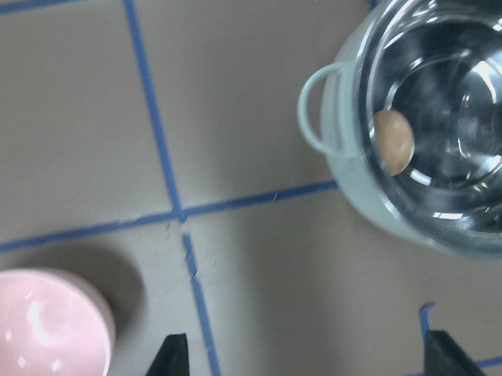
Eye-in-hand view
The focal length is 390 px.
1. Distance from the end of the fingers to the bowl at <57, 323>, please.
363 mm
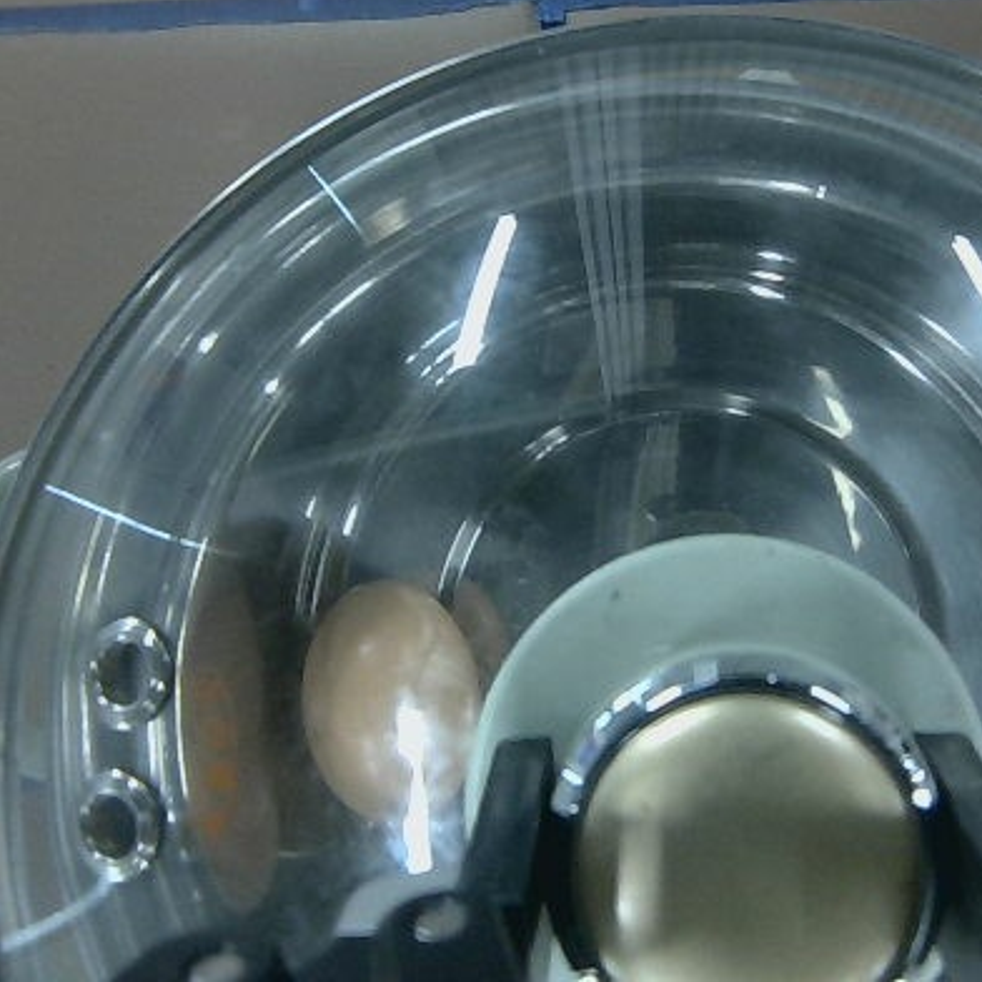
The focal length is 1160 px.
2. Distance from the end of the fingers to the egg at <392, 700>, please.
86 mm
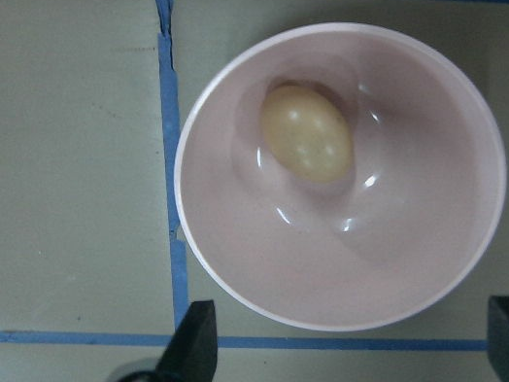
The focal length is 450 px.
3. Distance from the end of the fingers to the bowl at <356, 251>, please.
99 mm
